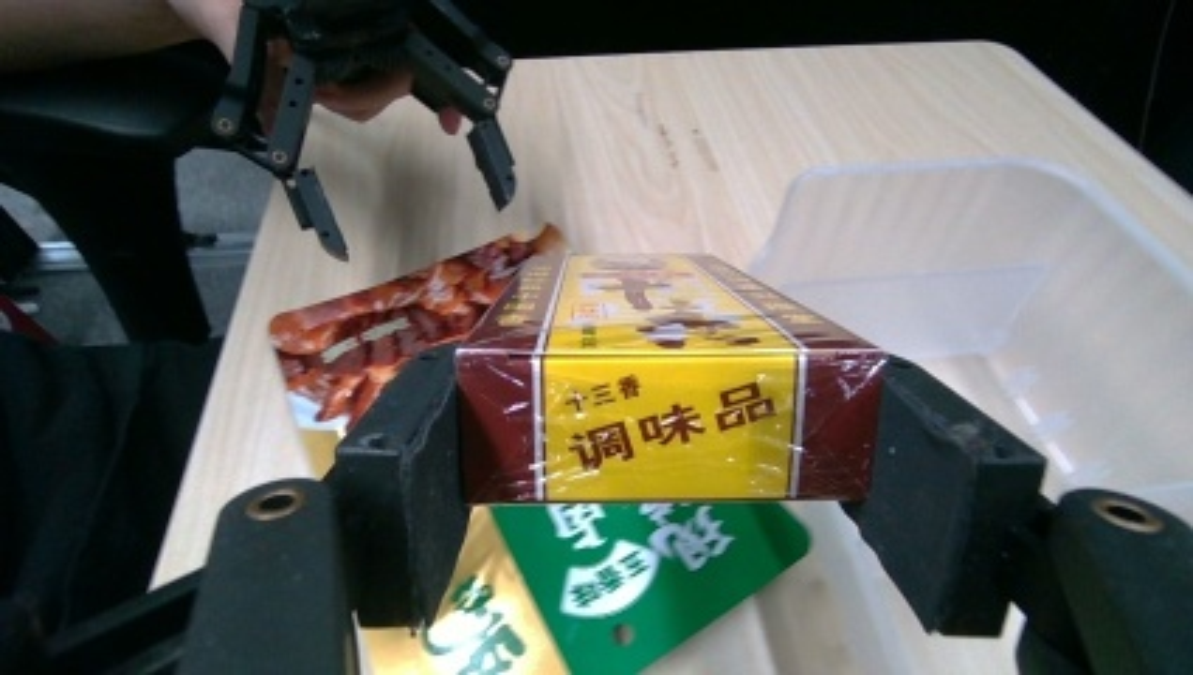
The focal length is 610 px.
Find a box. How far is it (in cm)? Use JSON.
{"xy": [665, 386], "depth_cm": 8.4}
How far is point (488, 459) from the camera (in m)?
0.086
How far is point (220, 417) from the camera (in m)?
0.282
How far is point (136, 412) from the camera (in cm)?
33.8
